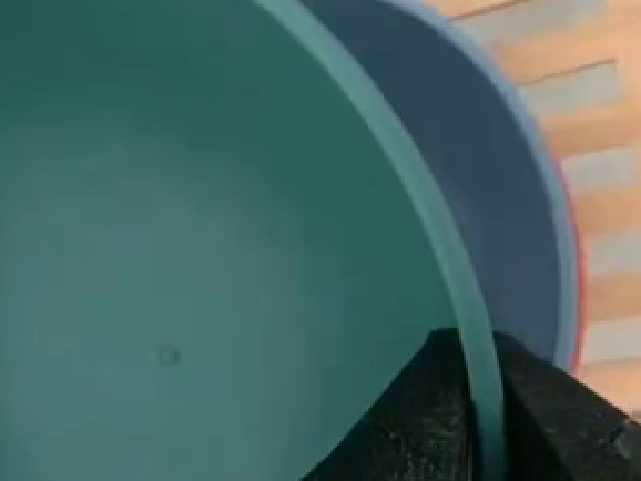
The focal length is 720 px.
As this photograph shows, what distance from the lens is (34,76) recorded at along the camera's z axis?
132 millimetres

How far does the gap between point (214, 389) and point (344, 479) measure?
8.3cm

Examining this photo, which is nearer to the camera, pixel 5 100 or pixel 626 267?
pixel 5 100

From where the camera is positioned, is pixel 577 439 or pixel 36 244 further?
pixel 36 244

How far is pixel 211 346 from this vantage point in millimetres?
141

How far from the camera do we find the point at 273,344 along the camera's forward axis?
13.6 cm

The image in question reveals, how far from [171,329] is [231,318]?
1.3cm

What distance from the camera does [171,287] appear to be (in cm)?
14.3

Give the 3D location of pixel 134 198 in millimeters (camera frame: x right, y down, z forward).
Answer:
(-35, -8, 141)

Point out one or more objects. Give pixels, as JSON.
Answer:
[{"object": "slate blue bowl", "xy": [495, 167]}]

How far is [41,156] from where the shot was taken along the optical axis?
0.142 metres

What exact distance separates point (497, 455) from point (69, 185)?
98 mm

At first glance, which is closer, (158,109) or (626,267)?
(158,109)

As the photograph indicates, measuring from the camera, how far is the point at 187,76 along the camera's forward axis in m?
0.122

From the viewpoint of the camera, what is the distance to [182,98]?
12.6 centimetres

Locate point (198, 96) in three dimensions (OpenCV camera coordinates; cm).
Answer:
(-2.0, -2.4, 12.4)

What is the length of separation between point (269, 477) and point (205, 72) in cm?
7.5

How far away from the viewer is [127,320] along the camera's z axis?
14.7 centimetres
